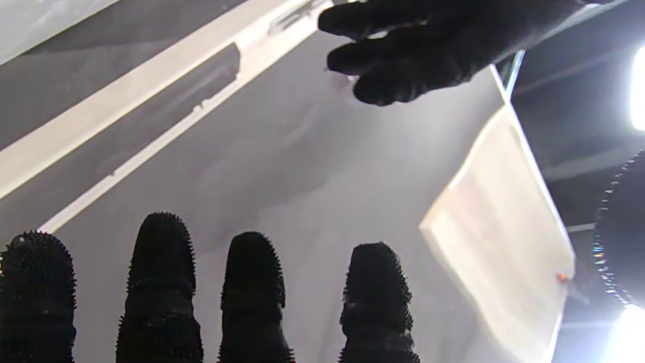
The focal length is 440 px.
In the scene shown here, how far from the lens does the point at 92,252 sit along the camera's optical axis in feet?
1.529

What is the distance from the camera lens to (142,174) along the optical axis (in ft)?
1.746

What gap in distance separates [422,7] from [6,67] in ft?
1.431

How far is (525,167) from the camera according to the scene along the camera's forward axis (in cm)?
125.6

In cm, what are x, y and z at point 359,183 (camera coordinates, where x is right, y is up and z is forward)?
(6.3, -0.6, 81.2)

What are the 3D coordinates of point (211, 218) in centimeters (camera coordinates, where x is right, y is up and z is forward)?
(-15.5, -5.1, 59.1)

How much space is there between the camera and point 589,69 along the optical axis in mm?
3430

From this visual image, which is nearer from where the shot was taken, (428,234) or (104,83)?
(104,83)

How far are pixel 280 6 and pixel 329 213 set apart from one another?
0.357 meters

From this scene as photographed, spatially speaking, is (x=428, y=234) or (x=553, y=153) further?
(x=553, y=153)

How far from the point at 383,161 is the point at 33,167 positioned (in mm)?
607

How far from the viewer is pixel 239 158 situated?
64.4 cm

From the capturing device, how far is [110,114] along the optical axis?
519 mm

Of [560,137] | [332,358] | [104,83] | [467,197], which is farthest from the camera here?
[560,137]

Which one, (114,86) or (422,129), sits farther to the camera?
(422,129)

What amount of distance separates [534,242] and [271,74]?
861mm

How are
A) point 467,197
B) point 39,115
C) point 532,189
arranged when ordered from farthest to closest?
point 532,189
point 467,197
point 39,115

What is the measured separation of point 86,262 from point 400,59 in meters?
0.405

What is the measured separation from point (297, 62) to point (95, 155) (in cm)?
39.1

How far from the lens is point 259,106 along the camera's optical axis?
688mm

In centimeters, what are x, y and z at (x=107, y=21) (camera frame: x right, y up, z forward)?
(-27.5, 20.5, 53.7)

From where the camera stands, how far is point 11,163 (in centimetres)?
42.4

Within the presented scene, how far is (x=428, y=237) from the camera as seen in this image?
3.014 feet
